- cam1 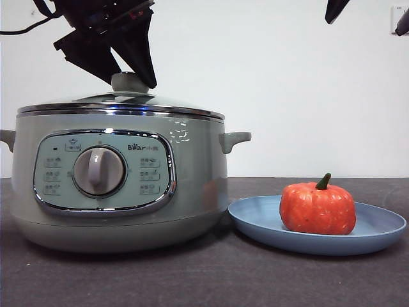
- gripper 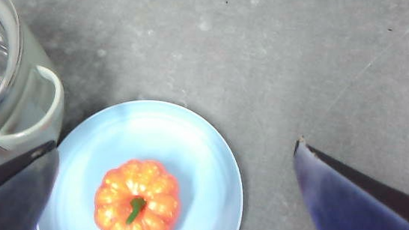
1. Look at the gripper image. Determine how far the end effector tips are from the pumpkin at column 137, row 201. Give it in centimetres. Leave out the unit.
17.7
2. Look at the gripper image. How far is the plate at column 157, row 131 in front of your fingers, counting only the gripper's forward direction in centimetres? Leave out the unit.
22.5
